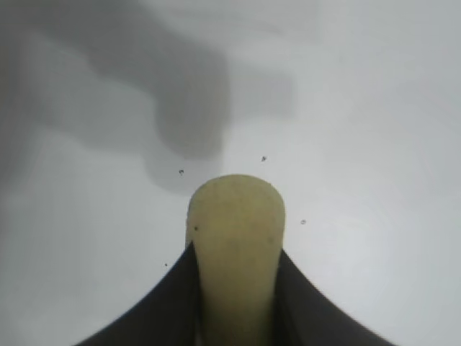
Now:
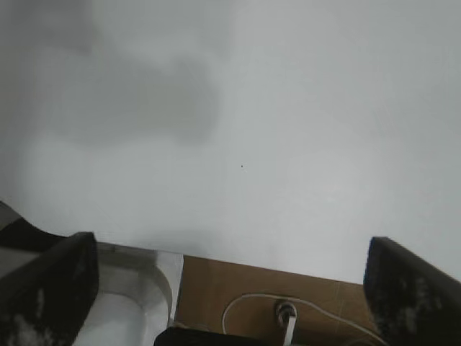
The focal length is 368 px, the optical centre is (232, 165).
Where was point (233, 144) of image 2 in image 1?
out of view
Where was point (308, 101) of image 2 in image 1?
out of view
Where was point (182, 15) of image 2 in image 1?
out of view
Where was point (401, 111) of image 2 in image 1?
out of view
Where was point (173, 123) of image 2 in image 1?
out of view
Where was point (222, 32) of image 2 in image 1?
out of view
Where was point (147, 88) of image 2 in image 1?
out of view
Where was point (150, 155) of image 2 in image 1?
out of view
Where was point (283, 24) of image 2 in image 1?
out of view
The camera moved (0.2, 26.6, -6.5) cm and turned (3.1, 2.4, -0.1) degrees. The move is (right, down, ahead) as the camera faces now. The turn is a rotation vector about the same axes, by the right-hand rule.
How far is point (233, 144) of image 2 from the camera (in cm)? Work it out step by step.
Match in image 1: out of view, so can't triangulate
Estimated depth ≈ 28.0 cm
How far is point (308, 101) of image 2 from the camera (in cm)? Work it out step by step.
Match in image 1: out of view, so can't triangulate
Estimated depth ≈ 28.0 cm
